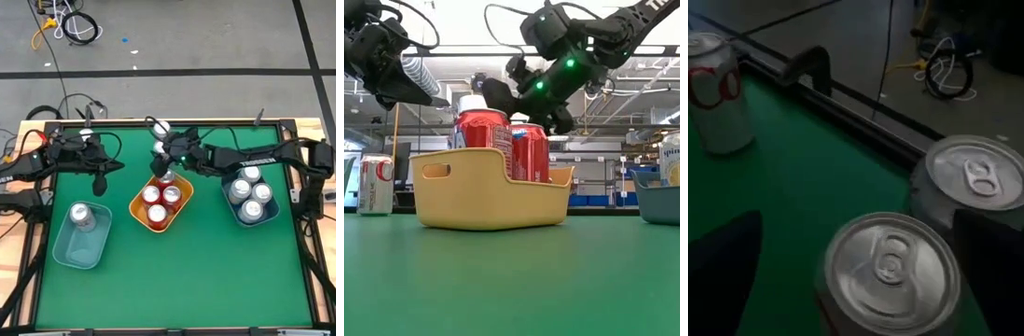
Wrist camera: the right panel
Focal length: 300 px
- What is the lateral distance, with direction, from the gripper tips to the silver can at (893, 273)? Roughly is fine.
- Right by 2cm
